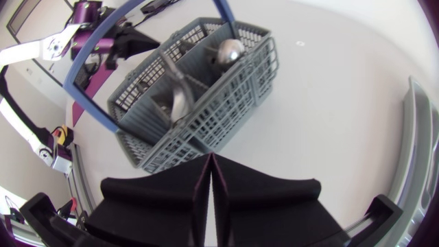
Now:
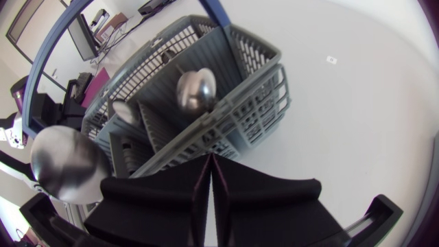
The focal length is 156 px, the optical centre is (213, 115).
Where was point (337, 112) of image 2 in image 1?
[303, 74]
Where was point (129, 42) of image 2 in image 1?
hidden
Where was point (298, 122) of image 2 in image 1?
[273, 80]
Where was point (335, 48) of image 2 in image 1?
[304, 36]
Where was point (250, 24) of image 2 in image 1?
[240, 21]
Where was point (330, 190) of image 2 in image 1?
[302, 122]
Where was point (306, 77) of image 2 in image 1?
[280, 54]
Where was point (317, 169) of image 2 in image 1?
[289, 107]
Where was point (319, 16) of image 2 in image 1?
[295, 15]
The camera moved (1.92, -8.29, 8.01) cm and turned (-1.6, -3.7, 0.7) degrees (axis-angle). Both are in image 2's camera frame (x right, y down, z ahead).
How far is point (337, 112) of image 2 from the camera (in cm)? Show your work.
Match in image 1: (303, 74)
Lens distortion: too large to triangulate
Depth by eye ≈ 16.0 cm
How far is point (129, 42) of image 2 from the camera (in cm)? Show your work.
Match in image 1: hidden, so can't triangulate
Depth by eye ≈ 60.5 cm
